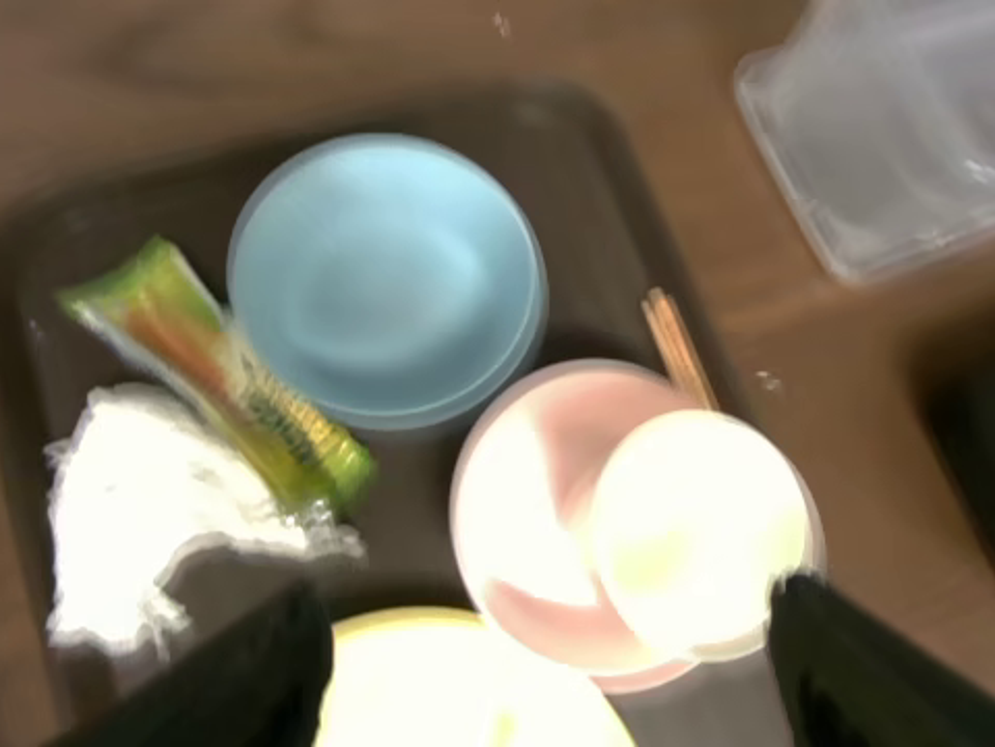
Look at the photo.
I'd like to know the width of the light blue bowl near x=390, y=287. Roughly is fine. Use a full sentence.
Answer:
The real-world width of the light blue bowl near x=390, y=287 is close to 12 cm.
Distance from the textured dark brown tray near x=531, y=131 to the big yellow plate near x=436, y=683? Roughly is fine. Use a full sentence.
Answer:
The actual distance between the big yellow plate near x=436, y=683 and the textured dark brown tray near x=531, y=131 is close to 26 cm.
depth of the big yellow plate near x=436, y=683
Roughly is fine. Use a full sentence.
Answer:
The camera is separated from the big yellow plate near x=436, y=683 by 27 cm.
